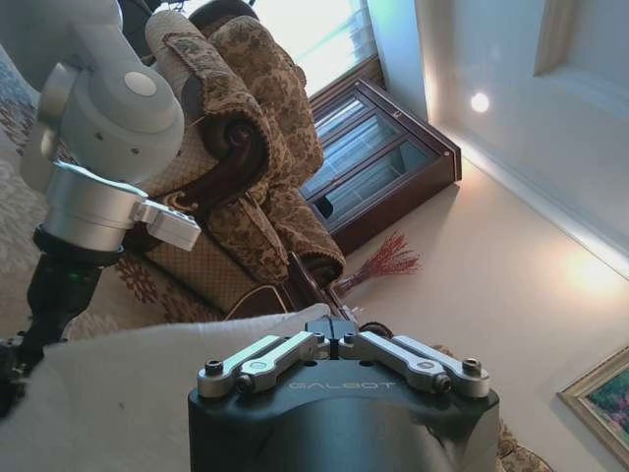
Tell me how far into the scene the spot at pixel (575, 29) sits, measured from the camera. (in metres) 2.40
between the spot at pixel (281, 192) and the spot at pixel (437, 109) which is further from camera spot at pixel (437, 109)
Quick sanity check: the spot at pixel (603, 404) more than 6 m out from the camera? no
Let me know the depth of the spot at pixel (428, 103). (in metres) 3.80
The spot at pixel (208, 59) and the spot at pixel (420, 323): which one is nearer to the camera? spot at pixel (208, 59)
